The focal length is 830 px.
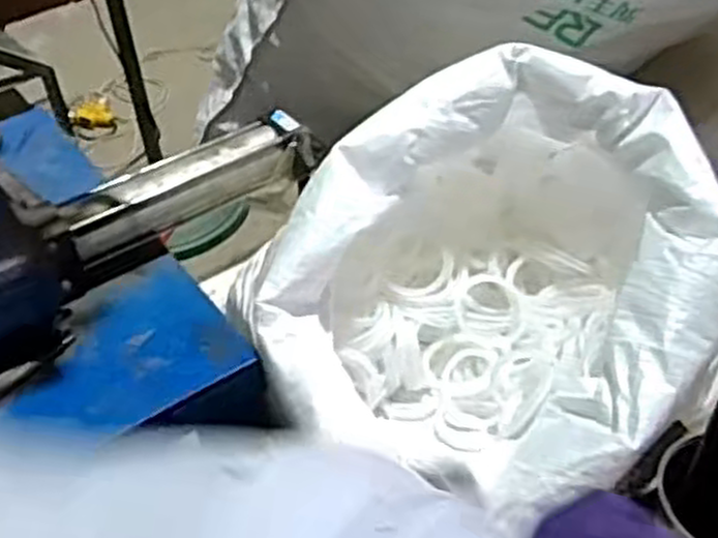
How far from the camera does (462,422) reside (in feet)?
2.288

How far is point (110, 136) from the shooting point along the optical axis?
7.232 feet

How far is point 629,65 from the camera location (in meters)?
1.007

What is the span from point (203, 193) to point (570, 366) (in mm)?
390

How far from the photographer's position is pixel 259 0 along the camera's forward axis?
43.48 inches

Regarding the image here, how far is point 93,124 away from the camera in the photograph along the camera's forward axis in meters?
2.220

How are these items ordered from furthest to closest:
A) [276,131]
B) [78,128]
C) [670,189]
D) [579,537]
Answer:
[78,128] → [276,131] → [670,189] → [579,537]

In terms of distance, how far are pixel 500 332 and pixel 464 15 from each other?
38.5 centimetres

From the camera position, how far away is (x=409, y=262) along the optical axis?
2.477 ft

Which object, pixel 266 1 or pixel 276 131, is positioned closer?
pixel 276 131

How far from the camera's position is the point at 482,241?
2.539ft

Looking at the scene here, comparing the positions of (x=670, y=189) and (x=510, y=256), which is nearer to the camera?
(x=670, y=189)

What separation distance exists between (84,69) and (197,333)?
76.73 inches

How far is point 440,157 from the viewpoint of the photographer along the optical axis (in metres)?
0.704

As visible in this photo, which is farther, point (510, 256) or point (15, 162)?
point (15, 162)

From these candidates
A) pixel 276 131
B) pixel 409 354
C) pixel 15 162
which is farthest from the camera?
pixel 15 162

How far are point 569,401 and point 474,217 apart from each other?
0.205 metres

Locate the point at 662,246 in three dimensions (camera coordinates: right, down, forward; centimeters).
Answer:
(22.2, -1.7, 62.2)

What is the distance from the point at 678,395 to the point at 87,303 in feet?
1.725

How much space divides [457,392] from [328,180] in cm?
22.1

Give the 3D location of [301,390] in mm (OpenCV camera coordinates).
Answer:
(-42, 88, 611)

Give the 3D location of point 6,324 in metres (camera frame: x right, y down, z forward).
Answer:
(-0.300, 0.047, 0.697)

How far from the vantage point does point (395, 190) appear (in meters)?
0.657
